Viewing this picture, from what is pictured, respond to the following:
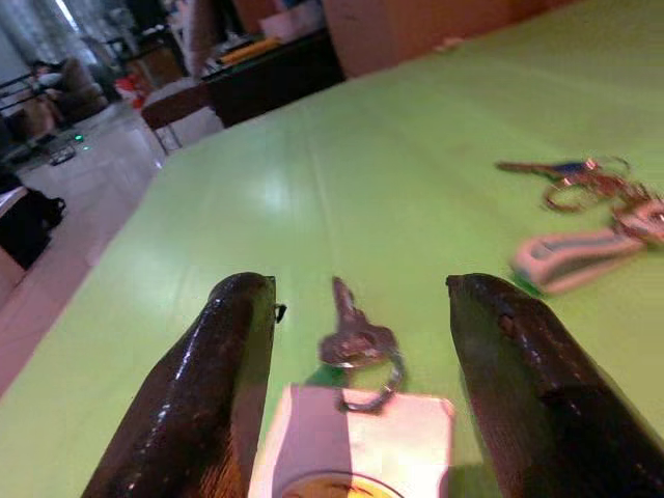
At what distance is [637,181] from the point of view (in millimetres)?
181

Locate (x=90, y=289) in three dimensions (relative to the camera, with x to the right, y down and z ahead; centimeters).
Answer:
(-16.0, 2.9, 28.0)

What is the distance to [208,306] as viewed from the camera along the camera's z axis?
0.080 meters

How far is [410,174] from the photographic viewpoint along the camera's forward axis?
0.260 m

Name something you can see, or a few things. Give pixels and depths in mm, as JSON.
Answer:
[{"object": "single key", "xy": [353, 333], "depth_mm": 163}, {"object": "pale fob", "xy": [576, 255], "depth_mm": 150}]

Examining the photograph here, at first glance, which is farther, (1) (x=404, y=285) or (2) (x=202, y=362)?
(1) (x=404, y=285)

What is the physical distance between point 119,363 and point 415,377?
144 mm

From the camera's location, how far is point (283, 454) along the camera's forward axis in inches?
4.47

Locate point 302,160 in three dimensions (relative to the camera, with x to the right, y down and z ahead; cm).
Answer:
(-2.3, -6.9, 34.1)

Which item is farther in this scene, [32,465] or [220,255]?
[220,255]

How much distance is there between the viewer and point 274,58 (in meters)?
0.823

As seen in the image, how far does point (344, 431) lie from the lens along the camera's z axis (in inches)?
4.53

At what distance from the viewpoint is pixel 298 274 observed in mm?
212

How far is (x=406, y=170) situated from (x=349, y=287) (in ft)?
0.361

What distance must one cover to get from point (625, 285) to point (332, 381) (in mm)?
105

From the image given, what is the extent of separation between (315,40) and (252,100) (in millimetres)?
170

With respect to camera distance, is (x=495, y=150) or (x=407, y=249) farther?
(x=495, y=150)

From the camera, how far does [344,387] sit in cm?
14.1
